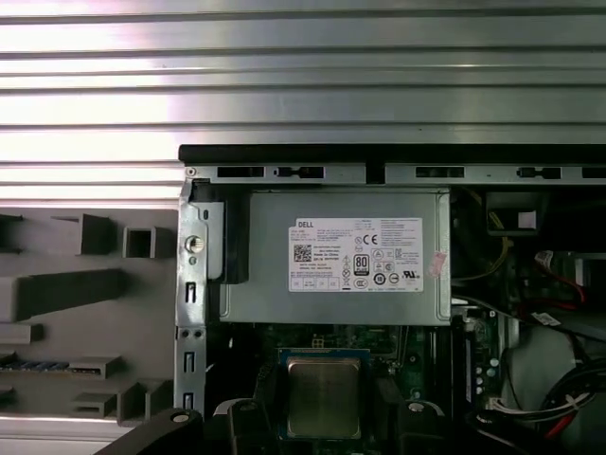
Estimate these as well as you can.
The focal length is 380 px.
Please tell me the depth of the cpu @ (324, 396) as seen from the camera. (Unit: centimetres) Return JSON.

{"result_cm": 14.9}

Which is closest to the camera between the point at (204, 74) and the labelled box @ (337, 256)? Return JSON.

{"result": "labelled box @ (337, 256)"}

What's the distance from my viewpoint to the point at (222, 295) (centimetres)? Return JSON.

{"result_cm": 21.9}

